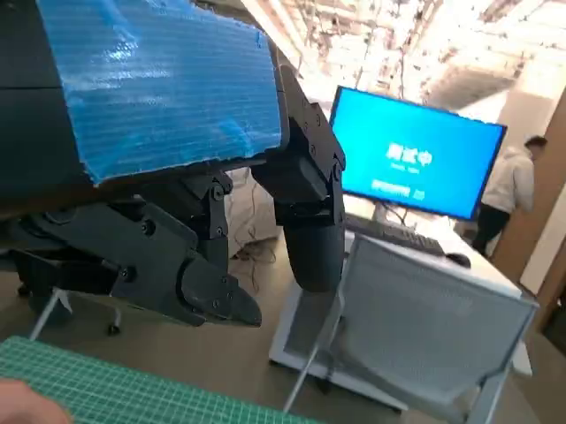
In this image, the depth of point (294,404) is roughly 1.35 m.
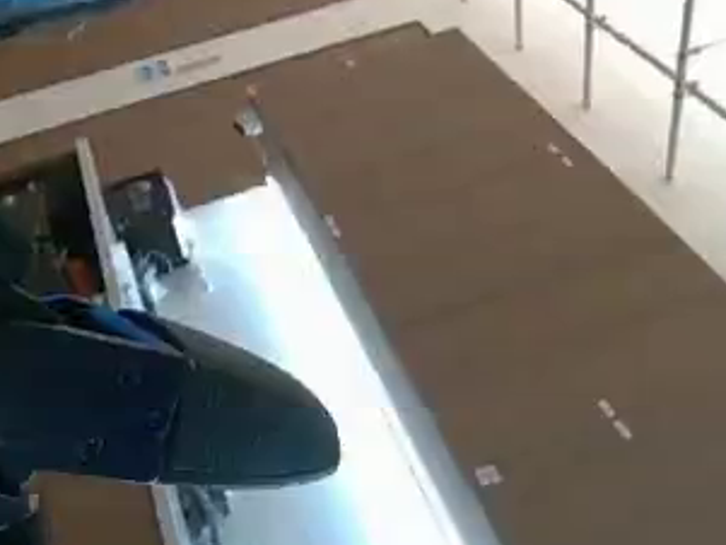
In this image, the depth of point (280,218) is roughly 2.83 m.
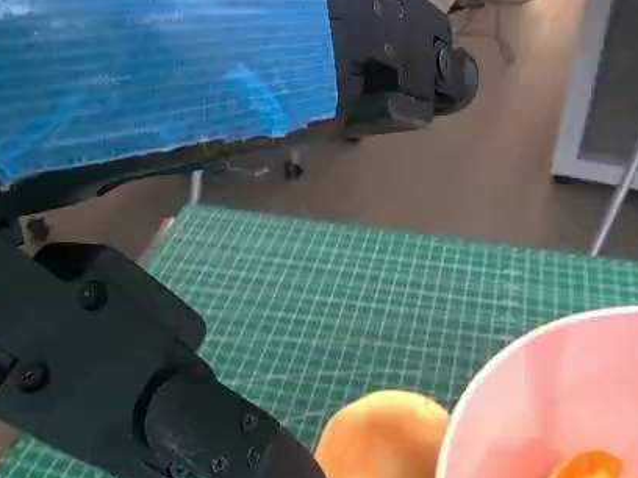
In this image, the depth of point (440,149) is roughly 1.72 m.
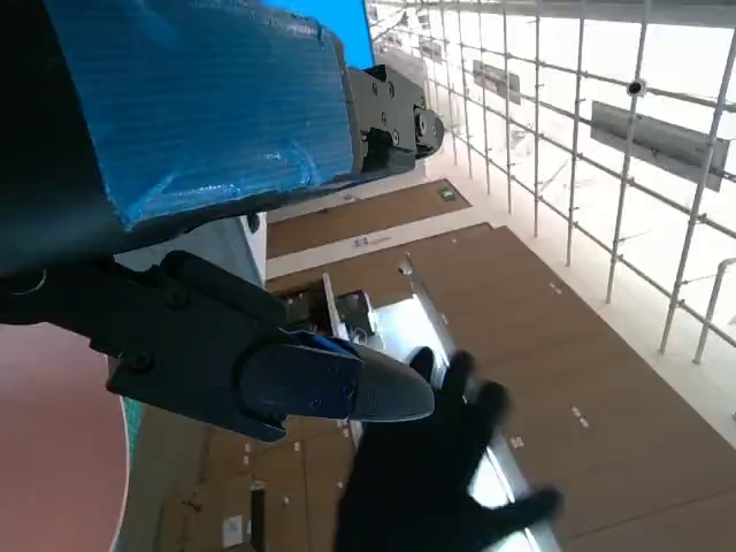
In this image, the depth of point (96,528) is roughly 0.28 m.
